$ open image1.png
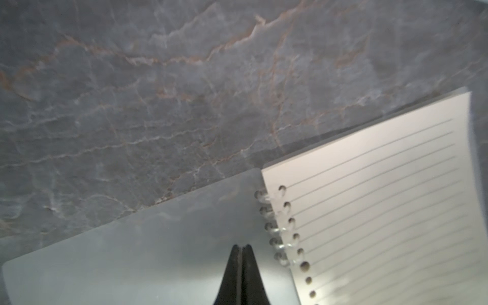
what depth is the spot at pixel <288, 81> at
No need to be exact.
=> 10 cm.
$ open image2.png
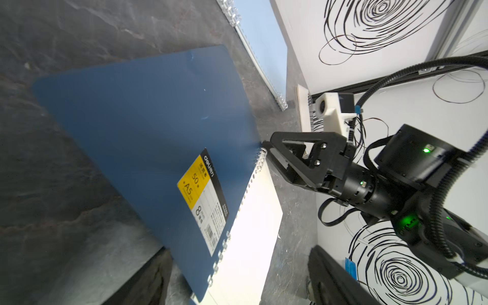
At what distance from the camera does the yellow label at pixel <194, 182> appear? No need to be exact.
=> 15 cm.
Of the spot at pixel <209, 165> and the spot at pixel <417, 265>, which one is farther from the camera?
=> The spot at pixel <417, 265>.
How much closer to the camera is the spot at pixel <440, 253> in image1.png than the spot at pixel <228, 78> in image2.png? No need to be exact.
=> 10 cm.
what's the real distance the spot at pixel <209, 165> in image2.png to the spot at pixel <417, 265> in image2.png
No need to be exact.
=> 76 cm.
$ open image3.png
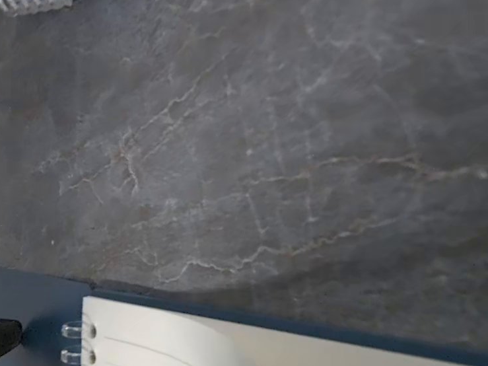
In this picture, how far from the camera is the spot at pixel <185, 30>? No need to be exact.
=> 16 cm.
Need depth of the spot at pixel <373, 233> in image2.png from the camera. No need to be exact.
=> 61 cm.
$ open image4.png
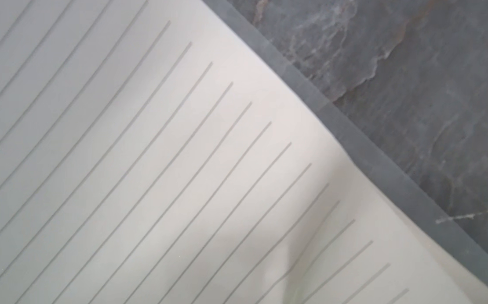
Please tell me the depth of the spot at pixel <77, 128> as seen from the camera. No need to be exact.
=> 9 cm.
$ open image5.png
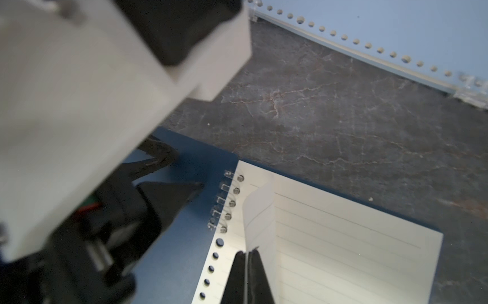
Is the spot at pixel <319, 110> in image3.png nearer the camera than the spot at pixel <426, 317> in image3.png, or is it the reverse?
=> The spot at pixel <426, 317> in image3.png.
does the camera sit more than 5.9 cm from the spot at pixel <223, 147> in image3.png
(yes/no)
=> Yes.
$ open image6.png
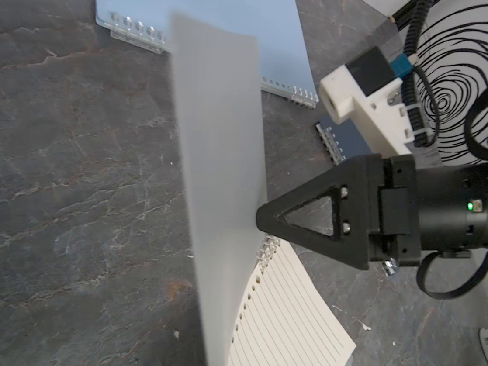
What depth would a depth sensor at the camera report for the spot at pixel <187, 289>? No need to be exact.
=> 21 cm.
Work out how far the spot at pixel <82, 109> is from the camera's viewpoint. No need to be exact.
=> 21 cm.
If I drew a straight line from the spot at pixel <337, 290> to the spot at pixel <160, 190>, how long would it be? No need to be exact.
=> 21 cm.
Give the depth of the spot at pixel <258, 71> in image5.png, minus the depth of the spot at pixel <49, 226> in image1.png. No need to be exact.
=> 7 cm.
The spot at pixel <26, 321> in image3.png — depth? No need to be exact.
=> 20 cm.
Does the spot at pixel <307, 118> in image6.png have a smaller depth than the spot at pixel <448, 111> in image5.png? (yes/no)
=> No.
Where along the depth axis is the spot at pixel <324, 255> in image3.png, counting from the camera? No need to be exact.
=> 12 cm.
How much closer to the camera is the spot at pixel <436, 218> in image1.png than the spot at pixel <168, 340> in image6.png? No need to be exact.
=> 7 cm.
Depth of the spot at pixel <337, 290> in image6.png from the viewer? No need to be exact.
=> 31 cm.
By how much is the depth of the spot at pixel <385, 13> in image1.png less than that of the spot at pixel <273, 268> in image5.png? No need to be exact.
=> 3 cm.
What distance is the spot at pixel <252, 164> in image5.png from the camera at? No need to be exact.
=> 15 cm.
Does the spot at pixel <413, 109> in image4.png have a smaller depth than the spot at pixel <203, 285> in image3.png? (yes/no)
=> Yes.
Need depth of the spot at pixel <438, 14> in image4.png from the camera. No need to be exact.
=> 10 cm.
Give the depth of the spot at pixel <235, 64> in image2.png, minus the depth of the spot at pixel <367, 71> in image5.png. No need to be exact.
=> 9 cm.
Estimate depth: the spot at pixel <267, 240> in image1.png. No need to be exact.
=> 11 cm.
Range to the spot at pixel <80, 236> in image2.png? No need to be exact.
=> 9 cm.
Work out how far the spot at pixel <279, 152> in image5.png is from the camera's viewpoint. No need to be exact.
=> 15 cm.
